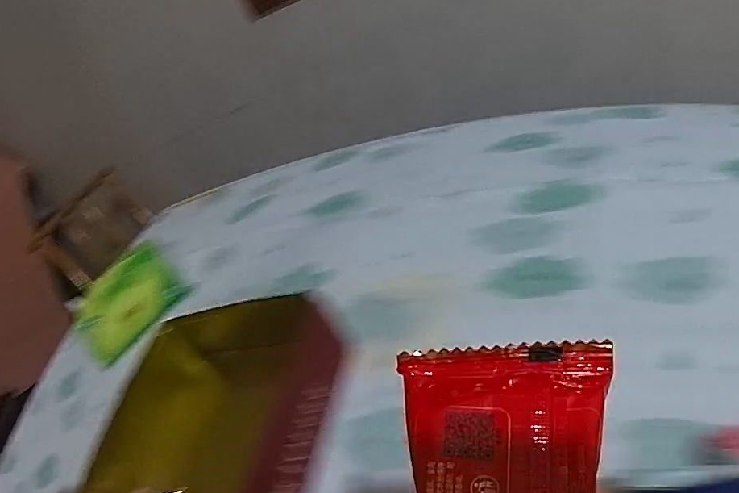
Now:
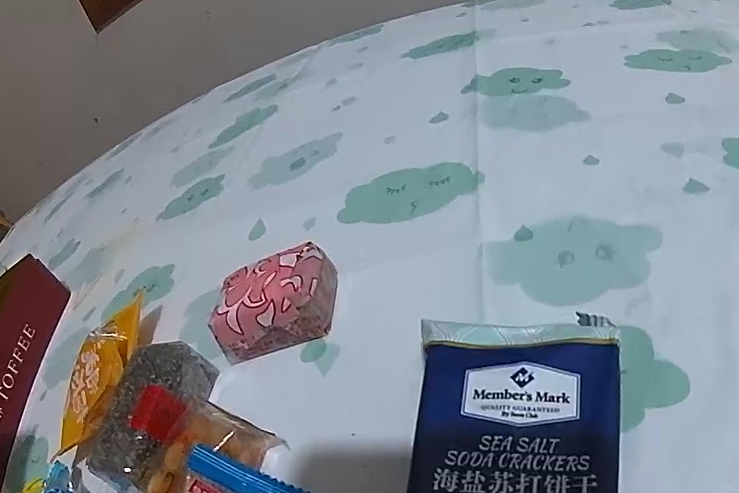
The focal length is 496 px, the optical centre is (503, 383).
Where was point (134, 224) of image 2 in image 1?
[437, 282]
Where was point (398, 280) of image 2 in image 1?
out of view
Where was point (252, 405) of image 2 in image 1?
out of view
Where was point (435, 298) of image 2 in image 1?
out of view
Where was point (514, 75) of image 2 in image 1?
out of view
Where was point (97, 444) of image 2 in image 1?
out of view
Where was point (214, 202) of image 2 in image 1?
[577, 297]
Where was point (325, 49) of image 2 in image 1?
[603, 123]
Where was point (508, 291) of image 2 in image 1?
out of view
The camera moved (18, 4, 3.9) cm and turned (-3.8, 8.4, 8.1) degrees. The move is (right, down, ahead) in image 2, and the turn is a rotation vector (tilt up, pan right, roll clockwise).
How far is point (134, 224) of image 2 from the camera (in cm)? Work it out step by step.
In image 1: (437, 282)
Lens distortion: too large to triangulate
Depth by eye ≈ 29.3 cm
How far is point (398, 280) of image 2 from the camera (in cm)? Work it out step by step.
In image 1: out of view, so can't triangulate
Depth by eye ≈ 18.9 cm
